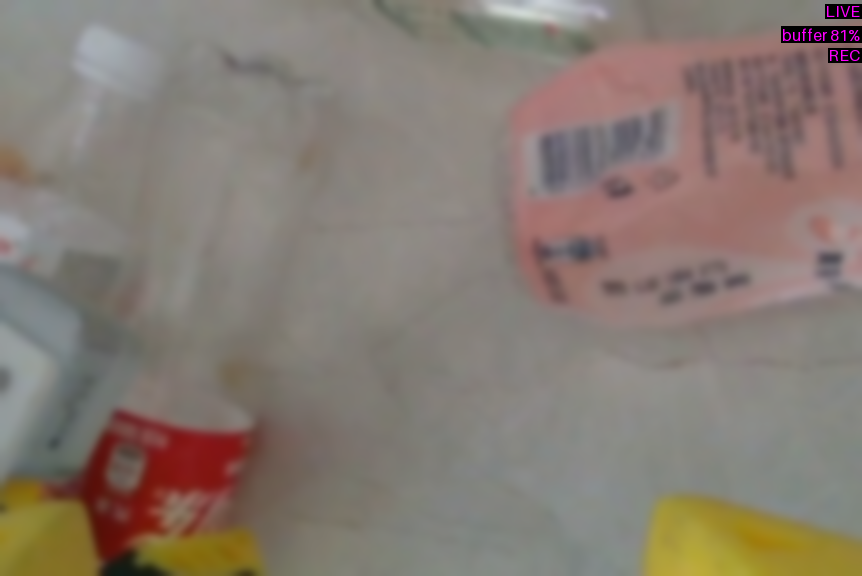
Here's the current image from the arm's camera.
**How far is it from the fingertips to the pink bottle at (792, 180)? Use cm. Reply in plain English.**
From the fingertips, the distance to the pink bottle at (792, 180) comes to 12.8cm.

